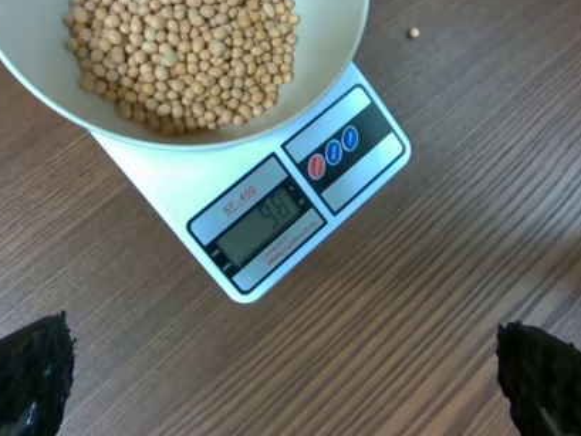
### How far to the left or right of where the gripper is pointing is the bowl at 2,56?
108mm left

### Is the scale at 378,161 less than 100mm from the gripper's fingertips? True or false?
false

### would 60mm of forward travel leave the gripper short of the bowl at 2,56
True or false?
true

